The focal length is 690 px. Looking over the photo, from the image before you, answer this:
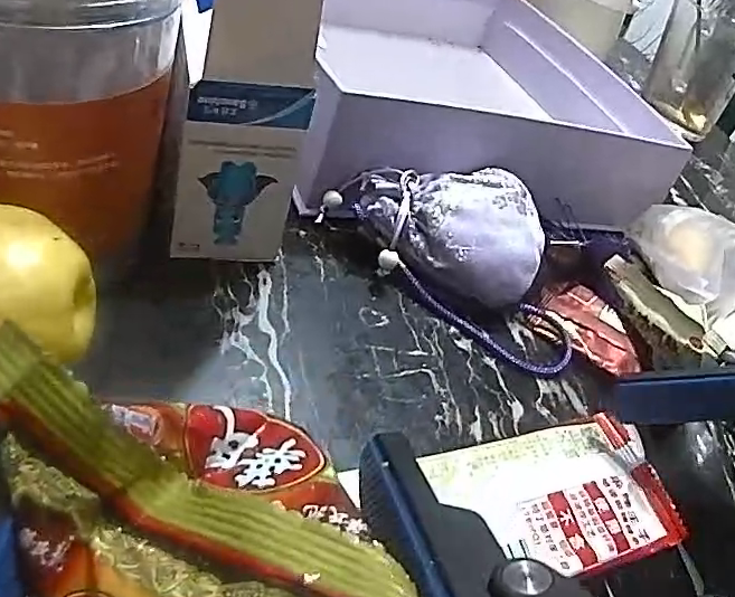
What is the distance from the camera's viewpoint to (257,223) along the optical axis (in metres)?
0.238

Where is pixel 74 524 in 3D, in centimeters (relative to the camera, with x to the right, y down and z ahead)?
(-3.8, 3.2, 8.4)

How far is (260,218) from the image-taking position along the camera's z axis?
0.776 feet

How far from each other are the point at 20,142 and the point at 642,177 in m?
0.303

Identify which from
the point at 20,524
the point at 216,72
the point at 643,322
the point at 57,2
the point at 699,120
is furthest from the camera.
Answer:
the point at 699,120

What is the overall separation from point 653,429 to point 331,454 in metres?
0.141

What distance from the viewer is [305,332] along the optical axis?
235 mm

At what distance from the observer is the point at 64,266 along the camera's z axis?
16.0 centimetres

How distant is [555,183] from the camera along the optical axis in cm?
32.3

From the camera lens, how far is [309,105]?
8.26 inches

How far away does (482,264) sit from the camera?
0.852 feet

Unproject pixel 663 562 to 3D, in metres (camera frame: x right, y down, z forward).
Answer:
(0.108, 0.090, 0.213)

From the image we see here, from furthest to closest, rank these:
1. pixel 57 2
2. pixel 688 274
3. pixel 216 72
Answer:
pixel 688 274 → pixel 216 72 → pixel 57 2

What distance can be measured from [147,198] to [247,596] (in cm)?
16.0

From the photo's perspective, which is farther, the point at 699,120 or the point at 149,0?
the point at 699,120

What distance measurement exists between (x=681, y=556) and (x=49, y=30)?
260 millimetres

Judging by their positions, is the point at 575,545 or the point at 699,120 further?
the point at 699,120

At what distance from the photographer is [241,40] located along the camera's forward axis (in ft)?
0.614

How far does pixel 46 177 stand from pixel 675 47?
52.0 centimetres

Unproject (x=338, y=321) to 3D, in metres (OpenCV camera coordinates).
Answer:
(-0.010, 0.008, 0.243)

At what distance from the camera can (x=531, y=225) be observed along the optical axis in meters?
0.274

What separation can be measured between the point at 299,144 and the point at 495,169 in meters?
0.108

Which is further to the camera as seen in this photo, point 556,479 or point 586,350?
point 586,350
